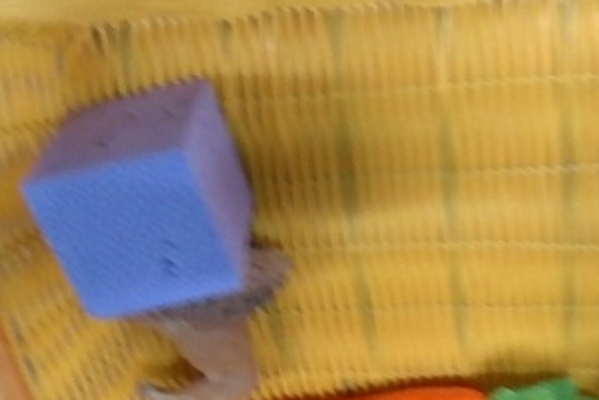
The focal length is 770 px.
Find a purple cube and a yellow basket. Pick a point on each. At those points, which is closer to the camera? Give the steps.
Purple cube: at (138, 192), depth ~ 25.9 cm
Yellow basket: at (470, 98), depth ~ 30.7 cm
Depths: 25.9 < 30.7
Closer: purple cube
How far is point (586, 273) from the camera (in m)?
0.339
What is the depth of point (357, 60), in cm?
30.2
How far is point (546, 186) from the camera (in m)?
0.322
